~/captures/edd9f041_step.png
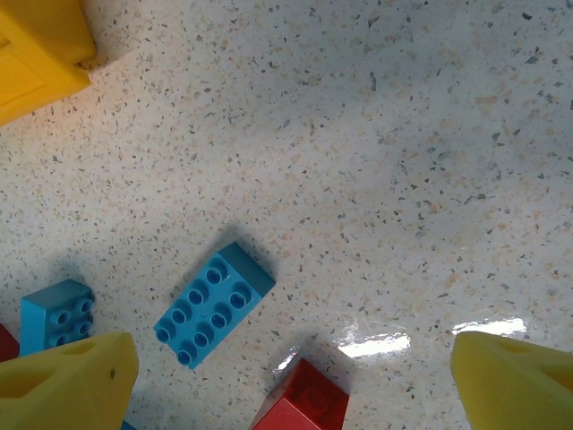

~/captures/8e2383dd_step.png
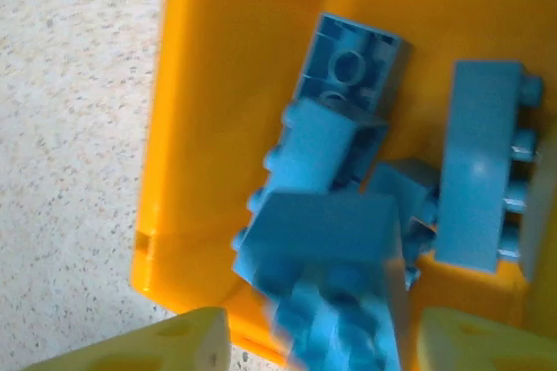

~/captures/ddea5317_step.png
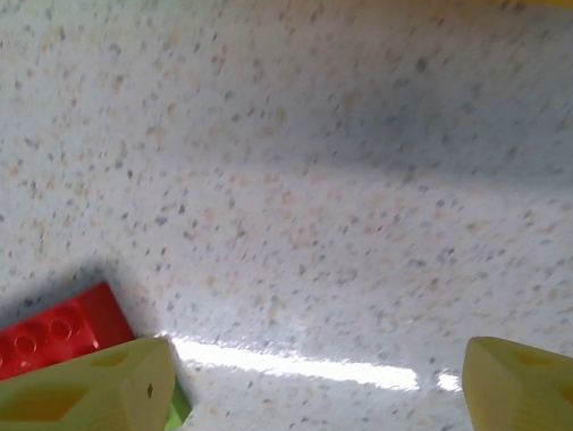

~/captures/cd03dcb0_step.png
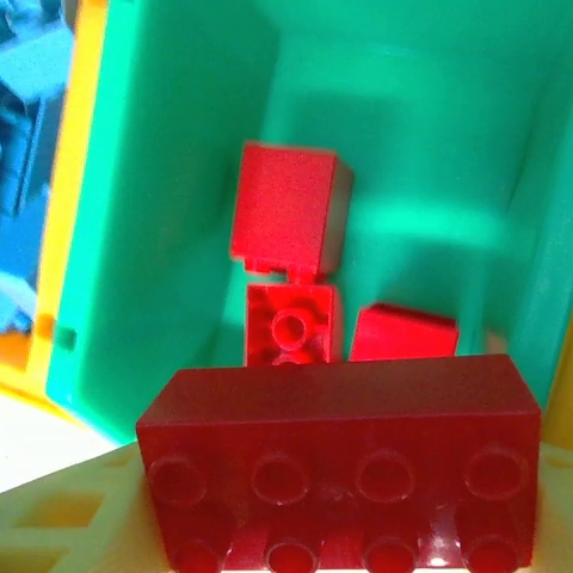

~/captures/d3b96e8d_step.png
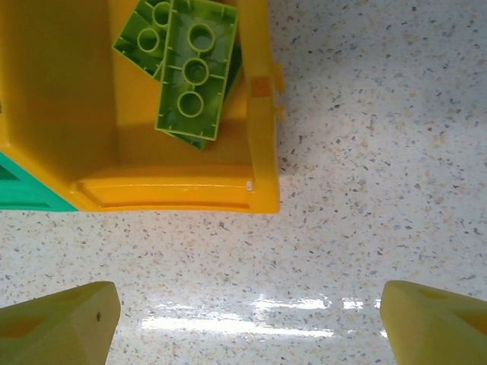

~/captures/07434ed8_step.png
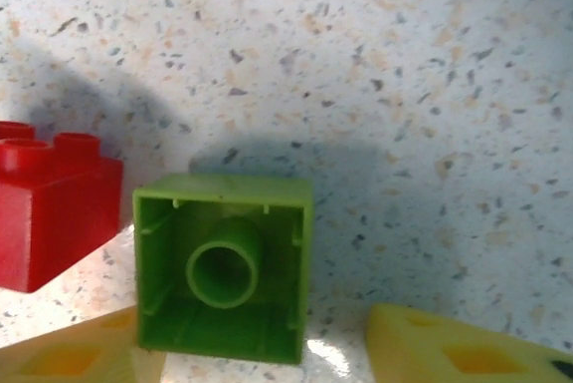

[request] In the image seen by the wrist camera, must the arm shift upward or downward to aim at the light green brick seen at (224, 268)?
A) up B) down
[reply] A
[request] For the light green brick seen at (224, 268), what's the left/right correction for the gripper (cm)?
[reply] Left 1.0 cm.
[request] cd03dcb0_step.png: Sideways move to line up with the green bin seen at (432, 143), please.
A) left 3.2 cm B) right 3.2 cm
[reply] B
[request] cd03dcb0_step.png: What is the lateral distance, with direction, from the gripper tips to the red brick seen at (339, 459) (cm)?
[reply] Left 0.1 cm.
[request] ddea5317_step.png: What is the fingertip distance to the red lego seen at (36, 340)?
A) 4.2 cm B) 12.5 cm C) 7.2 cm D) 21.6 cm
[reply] B
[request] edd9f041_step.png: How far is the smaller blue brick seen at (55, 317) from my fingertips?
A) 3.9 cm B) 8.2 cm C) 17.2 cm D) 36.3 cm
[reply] C
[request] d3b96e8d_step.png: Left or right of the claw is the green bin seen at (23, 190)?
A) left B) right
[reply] A
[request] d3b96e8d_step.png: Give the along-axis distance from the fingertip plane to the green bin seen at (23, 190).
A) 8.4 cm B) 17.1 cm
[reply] A
